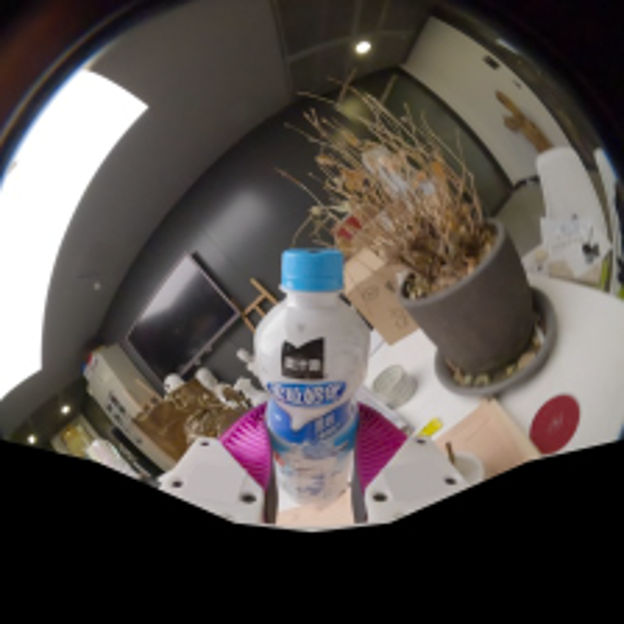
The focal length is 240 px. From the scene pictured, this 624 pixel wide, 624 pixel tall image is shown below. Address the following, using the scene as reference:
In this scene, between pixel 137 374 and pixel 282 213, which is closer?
pixel 282 213

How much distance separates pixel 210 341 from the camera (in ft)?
8.01

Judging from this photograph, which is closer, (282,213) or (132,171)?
(132,171)

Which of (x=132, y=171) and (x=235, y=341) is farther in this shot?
(x=235, y=341)

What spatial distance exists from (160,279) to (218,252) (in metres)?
0.85

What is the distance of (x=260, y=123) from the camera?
2145 millimetres

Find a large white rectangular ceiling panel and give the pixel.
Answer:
(71, 174)

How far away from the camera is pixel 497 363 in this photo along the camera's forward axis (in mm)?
290

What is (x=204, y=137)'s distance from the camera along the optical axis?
172.7 cm

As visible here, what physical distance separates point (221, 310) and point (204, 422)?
1.87 metres

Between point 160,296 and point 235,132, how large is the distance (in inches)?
79.58

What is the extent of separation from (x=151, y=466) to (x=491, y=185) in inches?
271.04

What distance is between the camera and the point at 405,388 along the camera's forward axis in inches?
17.94

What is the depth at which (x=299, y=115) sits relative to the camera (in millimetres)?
2131

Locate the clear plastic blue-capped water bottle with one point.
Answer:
(310, 391)

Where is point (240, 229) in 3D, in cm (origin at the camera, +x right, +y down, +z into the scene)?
(-75.2, -83.8, 235.3)

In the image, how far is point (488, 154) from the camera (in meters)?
2.27

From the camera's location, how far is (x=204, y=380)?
2.46 meters

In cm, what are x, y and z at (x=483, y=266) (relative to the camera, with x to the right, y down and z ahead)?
(20.7, -5.4, 24.0)
